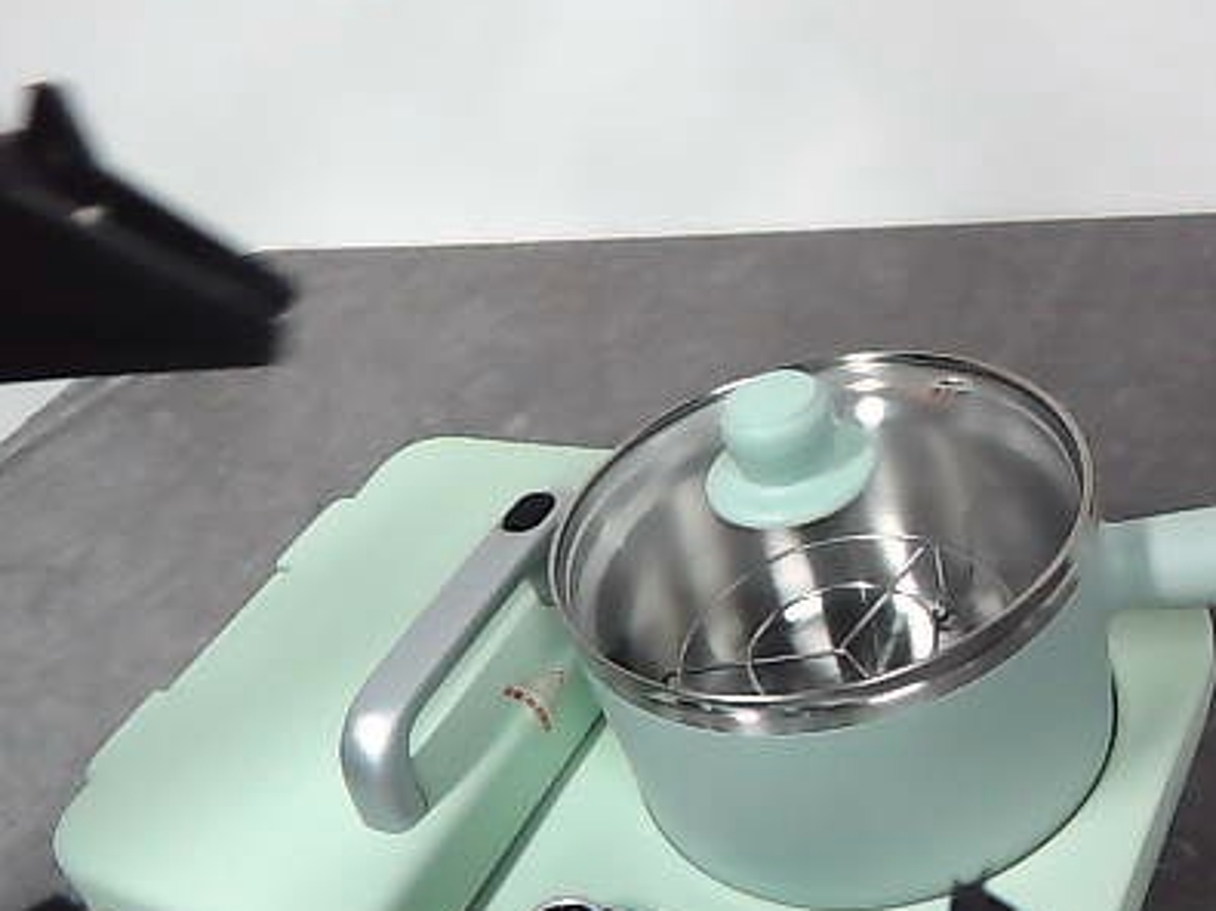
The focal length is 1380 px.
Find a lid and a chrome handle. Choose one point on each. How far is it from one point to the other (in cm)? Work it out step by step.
Lid: at (820, 546), depth ≈ 40.6 cm
Chrome handle: at (377, 764), depth ≈ 43.8 cm
Offset in the image plane ≈ 14.9 cm
Depth offset = 43.8 − 40.6 = 3.2 cm
Straight-line distance = √(offset in the image plane² + depth offset²) = √(14.9² + 3.2²) = 15.2 cm
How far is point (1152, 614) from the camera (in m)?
0.450
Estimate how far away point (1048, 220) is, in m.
0.751
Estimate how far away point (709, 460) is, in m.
0.444
